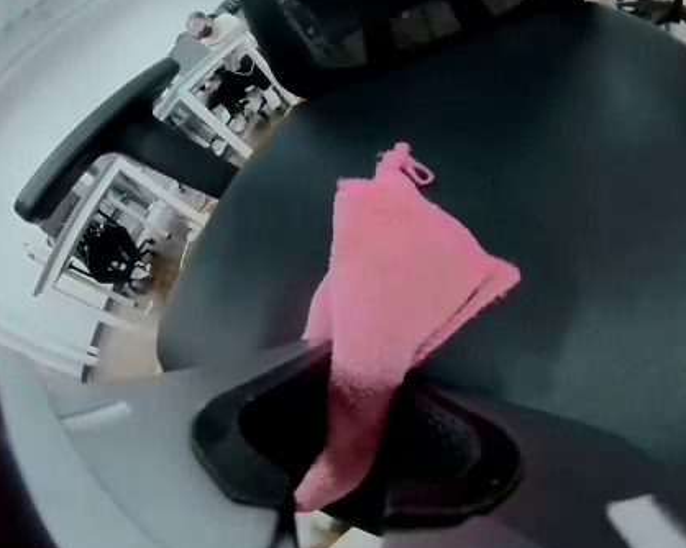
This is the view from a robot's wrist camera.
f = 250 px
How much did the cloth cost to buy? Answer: I can't tell the cloth's price from a photo.
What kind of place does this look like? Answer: An office or workspace
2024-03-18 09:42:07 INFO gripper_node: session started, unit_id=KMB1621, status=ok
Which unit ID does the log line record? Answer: The log line records the unit ID KMB1621.
Checking: how far is the point at x=173, y=227 from my camera right now in mm? Format: JSON Answer: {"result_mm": 2190}
The cloth @ x=396, y=283 or the point at x=315, y=112: which one is farther away from the camera? Format: JSON Answer: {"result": "point at x=315, y=112"}
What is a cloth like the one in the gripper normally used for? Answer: Wiping and cleaning
